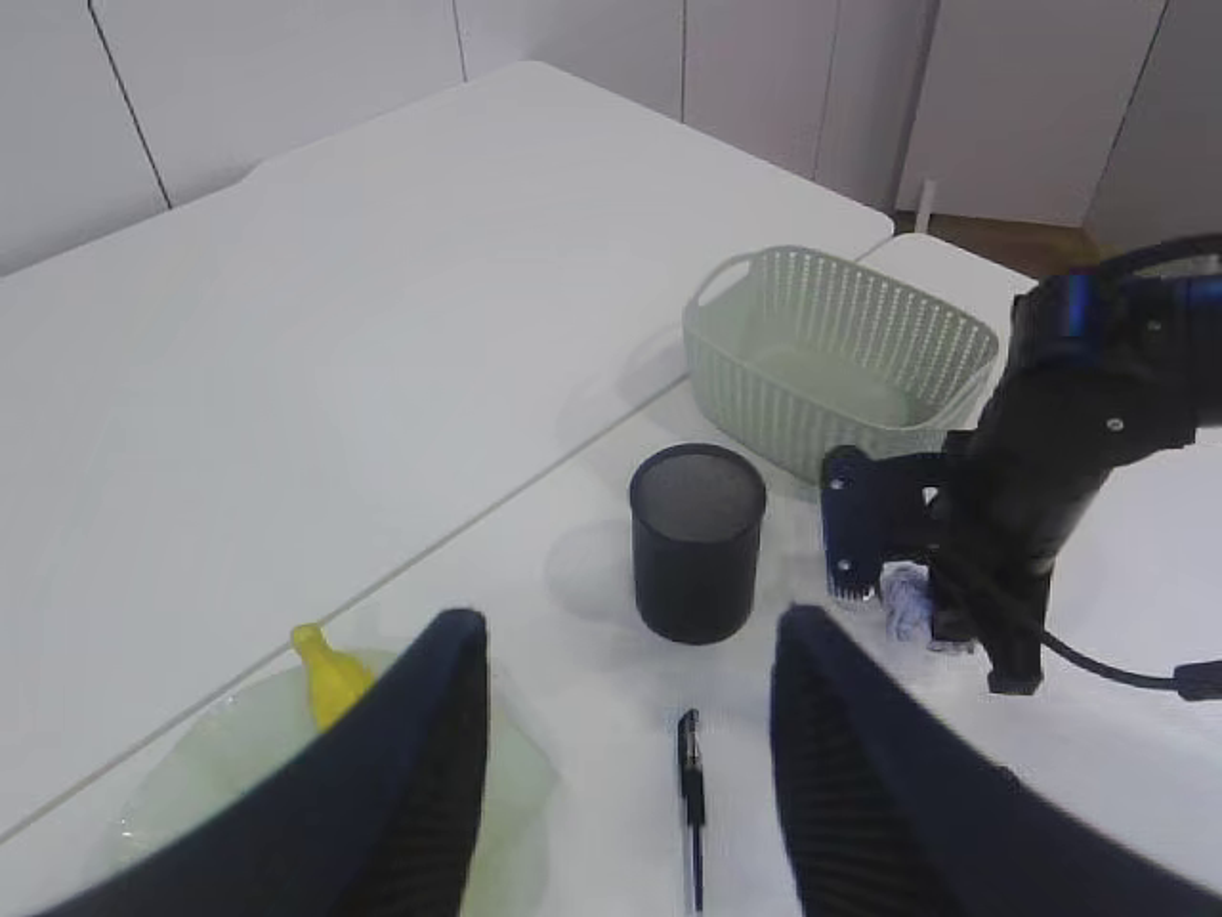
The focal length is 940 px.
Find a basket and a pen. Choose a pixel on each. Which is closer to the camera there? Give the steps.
Basket: pixel (816, 354), depth: about 78.6 cm
Pen: pixel (690, 749), depth: about 54.4 cm
Compare the depths: 54.4 < 78.6
Closer: pen
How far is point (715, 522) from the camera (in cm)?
54.7
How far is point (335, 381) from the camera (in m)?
0.798
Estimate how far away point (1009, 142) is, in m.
1.954
